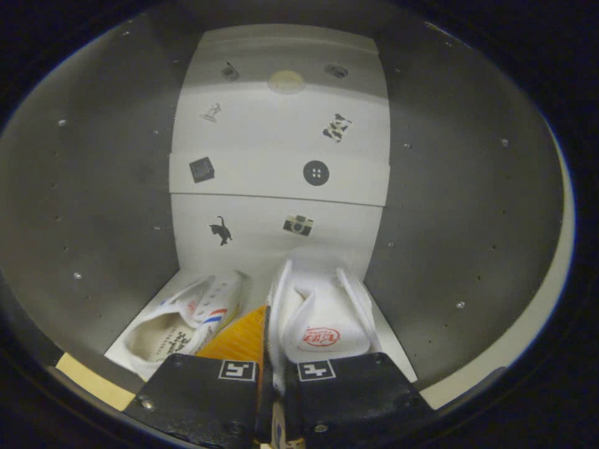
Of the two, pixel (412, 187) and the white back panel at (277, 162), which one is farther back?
The white back panel at (277, 162), I'd say.

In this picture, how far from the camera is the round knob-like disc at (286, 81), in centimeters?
Roughly 23.5cm.

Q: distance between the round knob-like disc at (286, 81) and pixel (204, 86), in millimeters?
Just about 133mm.

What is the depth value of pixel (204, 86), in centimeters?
Approximately 22.0cm.

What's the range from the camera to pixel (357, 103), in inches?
Pixel (357, 103) sits about 10.0in away.

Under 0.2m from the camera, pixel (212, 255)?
nope

